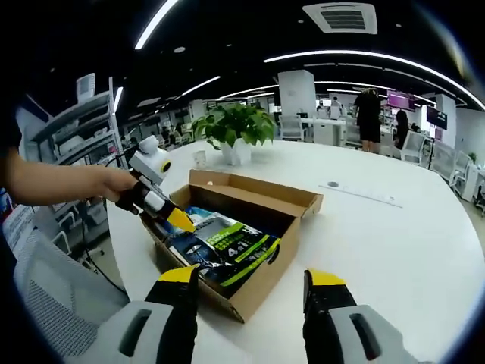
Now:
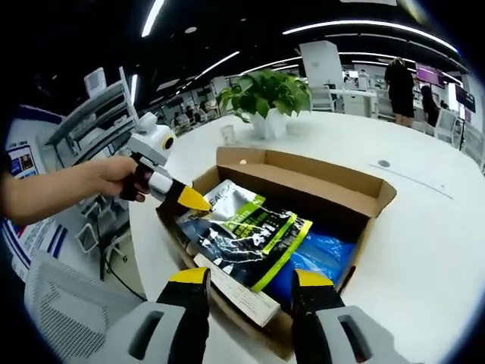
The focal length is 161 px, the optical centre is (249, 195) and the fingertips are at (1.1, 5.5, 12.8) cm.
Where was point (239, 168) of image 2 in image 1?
[207, 187]
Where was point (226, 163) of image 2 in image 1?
[197, 183]
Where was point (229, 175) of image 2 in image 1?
[198, 192]
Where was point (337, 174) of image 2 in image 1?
[285, 193]
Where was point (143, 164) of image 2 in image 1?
[141, 182]
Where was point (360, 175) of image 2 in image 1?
[303, 192]
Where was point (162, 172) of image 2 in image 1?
[157, 192]
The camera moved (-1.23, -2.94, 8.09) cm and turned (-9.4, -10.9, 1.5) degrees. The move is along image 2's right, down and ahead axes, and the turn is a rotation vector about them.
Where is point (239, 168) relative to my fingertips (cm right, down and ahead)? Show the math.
In image 1: (207, 187)
Lens distortion: small
Corrected for the turn = (207, 187) rotated by (9.4, 10.9, -1.5) degrees = (238, 161)
Parallax in y = 161 - 168 = -7 px, too small to triangulate
Depth by eye ≈ 30.2 cm
Right of the camera = (x - centre x) × depth / focal length = (239 - 249) × 30.2 / 161 = -1.9 cm
Down from the camera = (y - centre y) × depth / focal length = (168 - 195) × 30.2 / 161 = -5.1 cm
From the fingertips = (right, down, depth) - fingertips = (-1.9, -5.1, 30.2) - (1.1, 5.5, 12.8) = (-3.0, -10.6, 17.4) cm
Between the fingers? no
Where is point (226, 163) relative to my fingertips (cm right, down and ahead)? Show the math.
In image 1: (197, 183)
Lens distortion: small
Corrected for the turn = (197, 183) rotated by (9.4, 10.9, -1.5) degrees = (228, 158)
Parallax in y = 158 - 163 = -5 px, too small to triangulate
Depth by eye ≈ 34.1 cm
Right of the camera = (x - centre x) × depth / focal length = (226 - 249) × 34.1 / 161 = -4.9 cm
Down from the camera = (y - centre y) × depth / focal length = (163 - 195) × 34.1 / 161 = -6.8 cm
From the fingertips = (right, down, depth) - fingertips = (-4.9, -6.8, 34.1) - (1.1, 5.5, 12.8) = (-6.0, -12.3, 21.3) cm
Between the fingers? no
